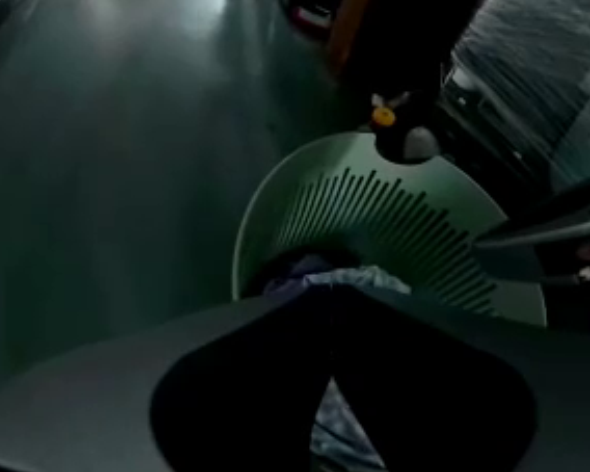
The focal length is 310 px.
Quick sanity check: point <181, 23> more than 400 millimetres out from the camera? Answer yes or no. yes
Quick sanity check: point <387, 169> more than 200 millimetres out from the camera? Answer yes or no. yes
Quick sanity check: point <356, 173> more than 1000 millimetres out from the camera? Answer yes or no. no
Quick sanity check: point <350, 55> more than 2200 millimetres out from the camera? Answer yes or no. no
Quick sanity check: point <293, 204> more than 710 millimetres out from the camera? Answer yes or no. no
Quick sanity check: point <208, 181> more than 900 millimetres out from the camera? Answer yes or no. no
